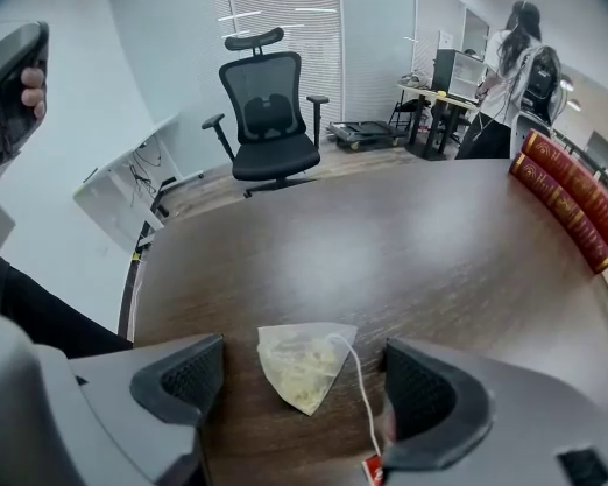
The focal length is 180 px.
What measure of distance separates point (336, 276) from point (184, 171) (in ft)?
8.136

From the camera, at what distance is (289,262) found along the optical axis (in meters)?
0.141

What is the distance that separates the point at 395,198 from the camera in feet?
0.584

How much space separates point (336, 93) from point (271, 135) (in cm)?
140.0

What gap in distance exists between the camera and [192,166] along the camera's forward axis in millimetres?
1877

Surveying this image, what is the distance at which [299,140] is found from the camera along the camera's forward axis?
1134 millimetres

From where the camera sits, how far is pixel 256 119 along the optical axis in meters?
1.109

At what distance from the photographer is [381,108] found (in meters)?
2.089

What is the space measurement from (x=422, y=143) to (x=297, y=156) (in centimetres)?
219.3

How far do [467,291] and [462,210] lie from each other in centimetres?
10.8

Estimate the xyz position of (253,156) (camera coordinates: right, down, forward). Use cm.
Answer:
(-31.3, -53.8, 102.4)

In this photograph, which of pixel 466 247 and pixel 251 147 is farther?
pixel 251 147

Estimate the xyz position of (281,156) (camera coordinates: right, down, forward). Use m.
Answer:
(-0.134, -0.512, 0.993)

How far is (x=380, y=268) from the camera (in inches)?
5.12

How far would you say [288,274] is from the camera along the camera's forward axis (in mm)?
135

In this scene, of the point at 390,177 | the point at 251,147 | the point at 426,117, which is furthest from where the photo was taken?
the point at 426,117

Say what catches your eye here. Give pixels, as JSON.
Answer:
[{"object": "pale triangular tea bag", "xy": [301, 367]}, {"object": "red tag", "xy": [372, 470]}]

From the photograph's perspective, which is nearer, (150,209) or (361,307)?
(361,307)
